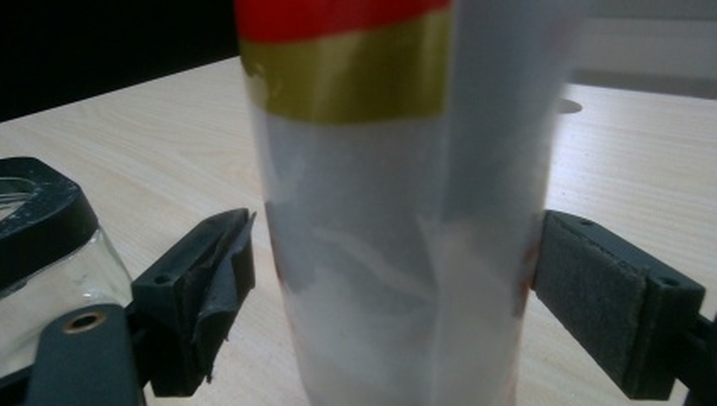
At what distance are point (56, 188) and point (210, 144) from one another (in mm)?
241

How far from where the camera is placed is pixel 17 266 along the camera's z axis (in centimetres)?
10.5

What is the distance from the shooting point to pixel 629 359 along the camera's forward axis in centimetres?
6.6

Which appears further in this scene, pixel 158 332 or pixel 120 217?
pixel 120 217

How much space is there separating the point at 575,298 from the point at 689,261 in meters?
0.173

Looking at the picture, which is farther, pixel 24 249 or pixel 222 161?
pixel 222 161

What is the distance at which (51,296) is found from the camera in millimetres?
114

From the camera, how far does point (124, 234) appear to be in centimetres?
24.8

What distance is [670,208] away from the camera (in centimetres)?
23.1

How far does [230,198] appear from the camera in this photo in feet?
0.900

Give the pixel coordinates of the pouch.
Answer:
(398, 210)

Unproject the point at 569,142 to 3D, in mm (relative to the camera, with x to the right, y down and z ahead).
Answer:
(179, -51, 310)

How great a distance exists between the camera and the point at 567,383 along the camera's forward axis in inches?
5.73

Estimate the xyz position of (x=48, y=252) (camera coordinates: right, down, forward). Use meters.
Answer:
(-0.094, 0.015, 0.111)

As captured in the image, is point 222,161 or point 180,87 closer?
point 222,161

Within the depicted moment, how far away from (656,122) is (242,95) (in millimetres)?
446

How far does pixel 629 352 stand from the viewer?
0.066m

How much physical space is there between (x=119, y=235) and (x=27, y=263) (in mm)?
153
